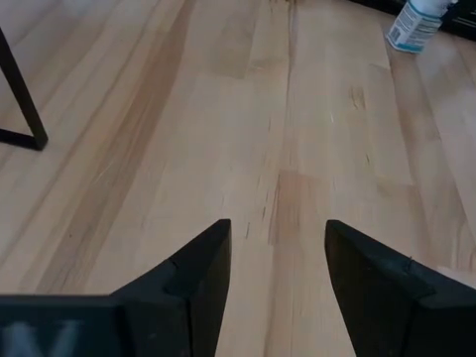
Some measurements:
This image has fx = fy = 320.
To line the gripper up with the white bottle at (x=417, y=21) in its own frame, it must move 0.111 m up.
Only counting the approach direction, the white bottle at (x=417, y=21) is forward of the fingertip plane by 0.372 m.
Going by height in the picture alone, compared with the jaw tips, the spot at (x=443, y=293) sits lower.
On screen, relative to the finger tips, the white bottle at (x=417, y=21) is higher.
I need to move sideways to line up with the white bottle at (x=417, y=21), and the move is 0.205 m right.
